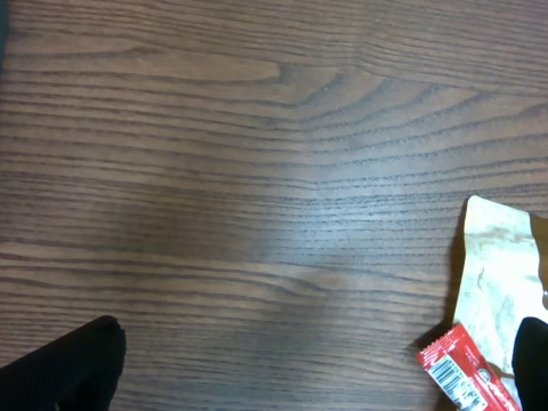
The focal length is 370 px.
<question>Give the horizontal offset in the image from the fingertips to the red wrapper located at column 453, row 361. Report lengths in mm. No need to be exact.</question>
<answer>right: 81</answer>
<question>Ignoring left-right and up-down, how far ahead of the fingers along the gripper's axis is the red wrapper located at column 453, row 361 in mm? No need to be exact.</question>
<answer>81</answer>
